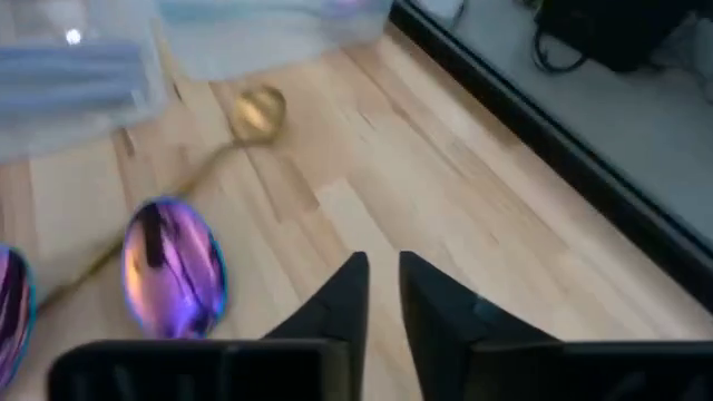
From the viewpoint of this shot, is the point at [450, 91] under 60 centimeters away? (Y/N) Y.
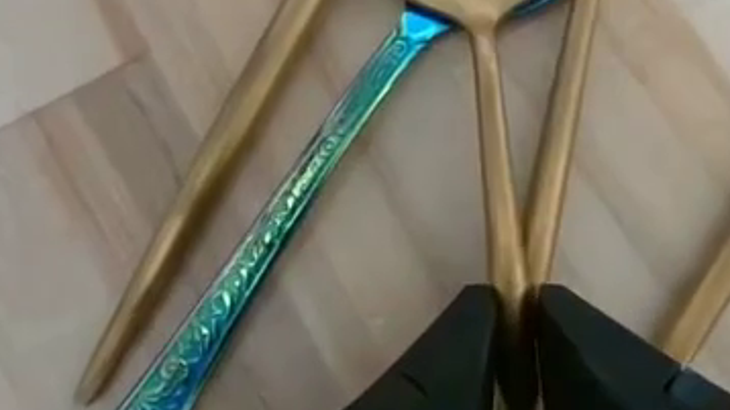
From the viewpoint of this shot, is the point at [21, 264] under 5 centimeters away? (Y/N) N.
